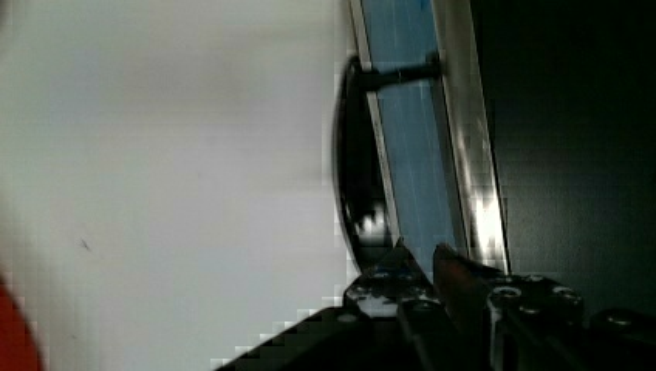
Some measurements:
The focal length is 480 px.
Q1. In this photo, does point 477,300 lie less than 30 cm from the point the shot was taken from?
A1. Yes.

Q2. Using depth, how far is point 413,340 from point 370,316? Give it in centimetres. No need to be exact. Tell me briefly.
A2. Around 2 cm.

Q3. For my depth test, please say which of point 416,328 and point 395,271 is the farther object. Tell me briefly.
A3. Point 395,271, by depth.

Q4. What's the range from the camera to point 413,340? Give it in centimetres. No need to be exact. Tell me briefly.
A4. Roughly 9 cm from the viewpoint.

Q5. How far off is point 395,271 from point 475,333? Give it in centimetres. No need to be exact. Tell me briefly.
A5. Just about 3 cm.

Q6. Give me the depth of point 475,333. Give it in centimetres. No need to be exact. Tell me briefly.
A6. Depth: 12 cm.

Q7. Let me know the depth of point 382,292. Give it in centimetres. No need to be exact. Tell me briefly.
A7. Its depth is about 12 cm.

